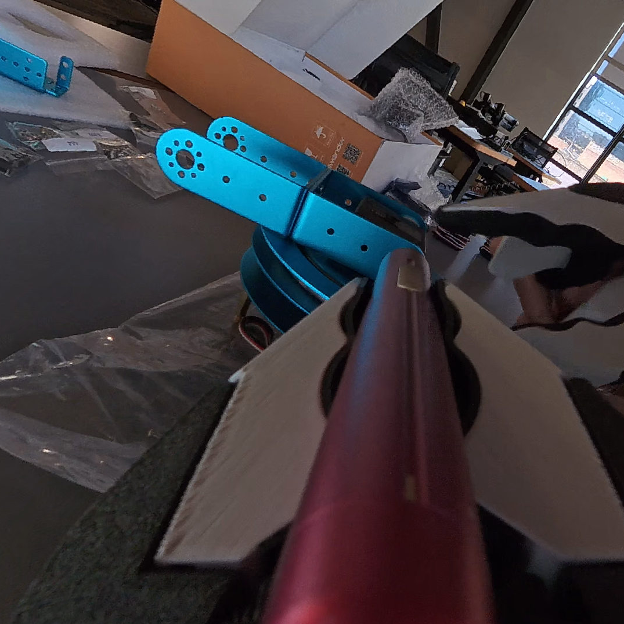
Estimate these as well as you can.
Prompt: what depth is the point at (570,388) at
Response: 8.3 cm.

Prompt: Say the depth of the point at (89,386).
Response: 21.7 cm.

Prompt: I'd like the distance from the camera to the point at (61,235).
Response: 29.2 cm.

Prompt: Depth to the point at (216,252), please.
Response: 34.5 cm.

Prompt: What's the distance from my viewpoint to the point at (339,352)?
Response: 10.2 cm.

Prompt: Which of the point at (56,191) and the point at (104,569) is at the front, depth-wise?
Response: The point at (104,569).

